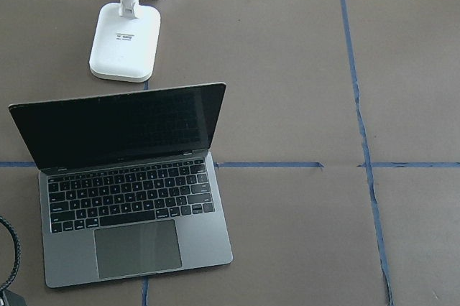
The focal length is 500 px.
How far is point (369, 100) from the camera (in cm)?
94.7
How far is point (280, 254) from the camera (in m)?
0.838
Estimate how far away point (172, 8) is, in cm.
102.4
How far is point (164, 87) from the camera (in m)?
0.934
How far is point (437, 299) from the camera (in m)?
0.818
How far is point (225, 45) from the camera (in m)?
0.989
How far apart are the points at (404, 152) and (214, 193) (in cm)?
35.7
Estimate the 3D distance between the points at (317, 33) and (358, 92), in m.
0.154
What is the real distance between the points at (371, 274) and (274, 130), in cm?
30.7
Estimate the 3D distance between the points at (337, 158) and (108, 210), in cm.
42.1
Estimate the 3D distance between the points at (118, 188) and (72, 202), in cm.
8.2
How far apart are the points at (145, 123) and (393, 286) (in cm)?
50.4
